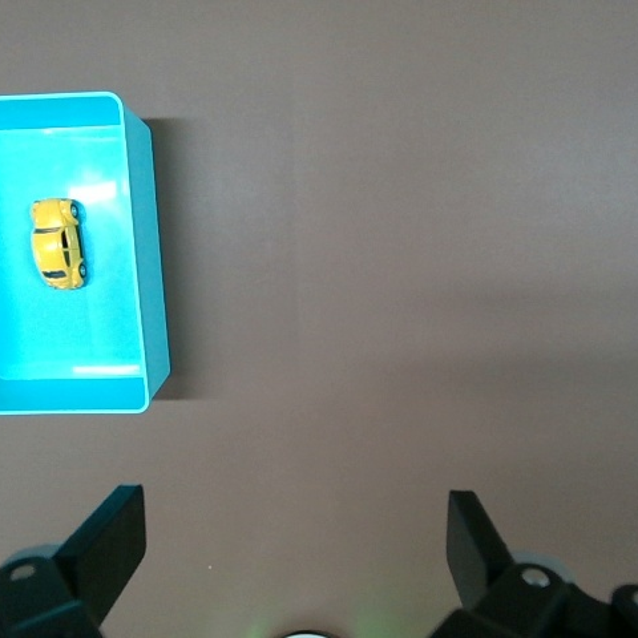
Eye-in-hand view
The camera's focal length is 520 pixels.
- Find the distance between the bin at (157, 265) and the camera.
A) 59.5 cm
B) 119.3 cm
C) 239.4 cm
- A
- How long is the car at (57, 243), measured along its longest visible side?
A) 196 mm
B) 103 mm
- B
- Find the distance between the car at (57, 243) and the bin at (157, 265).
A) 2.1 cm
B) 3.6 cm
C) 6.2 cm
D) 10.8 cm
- D
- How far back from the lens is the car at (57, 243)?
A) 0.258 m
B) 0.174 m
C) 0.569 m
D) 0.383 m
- C
